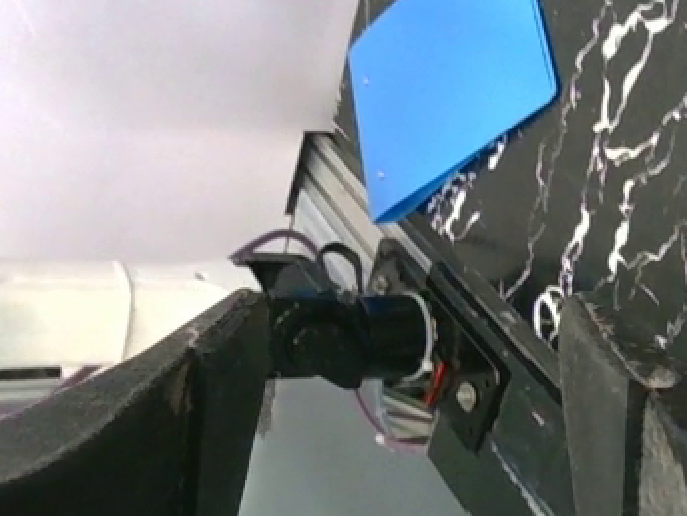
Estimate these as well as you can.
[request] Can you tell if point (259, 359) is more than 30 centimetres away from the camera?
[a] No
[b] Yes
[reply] [a] No
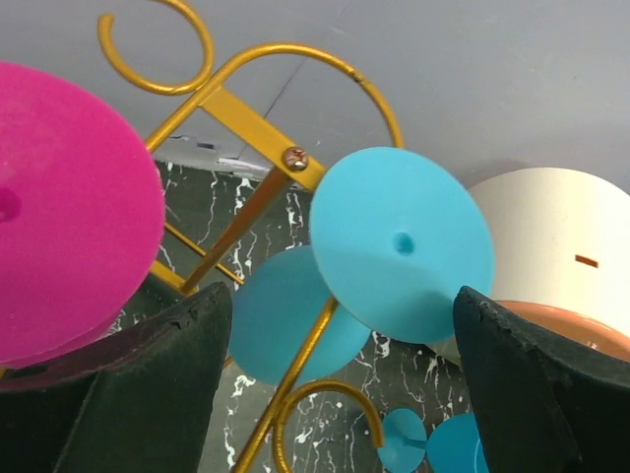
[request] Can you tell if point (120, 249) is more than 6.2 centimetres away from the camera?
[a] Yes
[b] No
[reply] [a] Yes
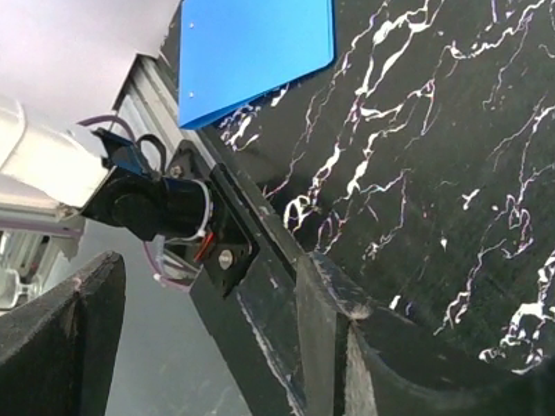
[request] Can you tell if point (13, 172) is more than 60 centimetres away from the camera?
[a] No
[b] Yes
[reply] [a] No
